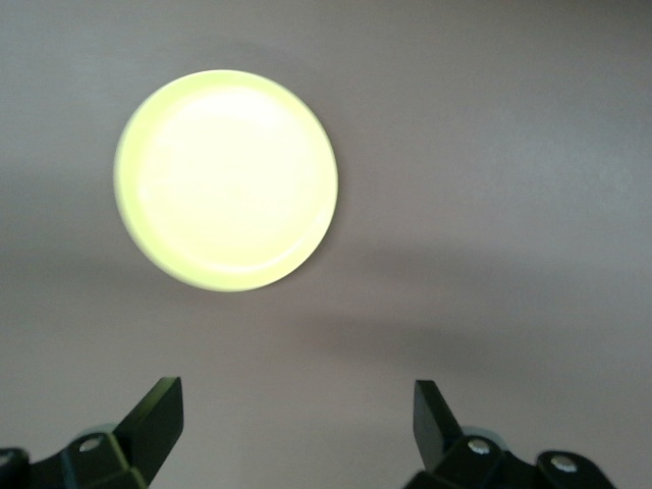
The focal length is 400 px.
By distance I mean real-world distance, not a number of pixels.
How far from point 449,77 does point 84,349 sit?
422 millimetres

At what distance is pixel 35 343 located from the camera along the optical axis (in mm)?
375

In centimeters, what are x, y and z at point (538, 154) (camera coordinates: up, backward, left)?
(8.3, -35.5, -19.0)

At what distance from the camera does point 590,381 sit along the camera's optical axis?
40.1 cm

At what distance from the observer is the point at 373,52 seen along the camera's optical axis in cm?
33.4

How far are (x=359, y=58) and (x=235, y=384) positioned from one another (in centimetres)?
32.4

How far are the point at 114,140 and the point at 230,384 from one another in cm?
25.1

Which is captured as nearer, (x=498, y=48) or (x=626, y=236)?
(x=498, y=48)

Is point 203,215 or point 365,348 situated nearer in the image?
point 203,215

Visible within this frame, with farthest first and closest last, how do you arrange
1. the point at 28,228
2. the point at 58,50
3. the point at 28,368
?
the point at 28,368
the point at 28,228
the point at 58,50

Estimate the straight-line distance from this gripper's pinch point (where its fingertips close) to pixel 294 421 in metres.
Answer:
0.264

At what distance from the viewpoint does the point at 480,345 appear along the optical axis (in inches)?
15.33

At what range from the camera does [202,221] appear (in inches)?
13.90

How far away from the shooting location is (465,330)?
0.386 meters

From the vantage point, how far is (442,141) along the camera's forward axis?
0.350 m

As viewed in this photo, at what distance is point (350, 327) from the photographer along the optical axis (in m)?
0.381

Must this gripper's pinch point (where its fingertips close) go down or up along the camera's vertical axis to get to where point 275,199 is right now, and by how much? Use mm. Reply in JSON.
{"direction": "up", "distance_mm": 101}

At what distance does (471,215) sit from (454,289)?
72mm

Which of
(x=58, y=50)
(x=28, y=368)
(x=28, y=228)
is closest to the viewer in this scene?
(x=58, y=50)

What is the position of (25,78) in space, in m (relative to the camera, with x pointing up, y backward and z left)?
(0.141, -0.329, 0.255)

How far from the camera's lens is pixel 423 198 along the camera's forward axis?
359mm

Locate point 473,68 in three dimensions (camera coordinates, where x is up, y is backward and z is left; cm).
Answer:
(15.4, -33.9, -12.5)

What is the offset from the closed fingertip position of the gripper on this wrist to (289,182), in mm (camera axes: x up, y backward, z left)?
(115, -183, 23)

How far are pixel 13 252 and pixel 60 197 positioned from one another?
0.070 meters

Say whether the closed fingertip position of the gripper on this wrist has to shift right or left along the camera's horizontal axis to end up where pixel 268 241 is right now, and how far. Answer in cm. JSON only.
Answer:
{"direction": "left", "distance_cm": 4.4}

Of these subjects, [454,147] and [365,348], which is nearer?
[454,147]

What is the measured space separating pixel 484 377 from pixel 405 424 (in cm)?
9.3
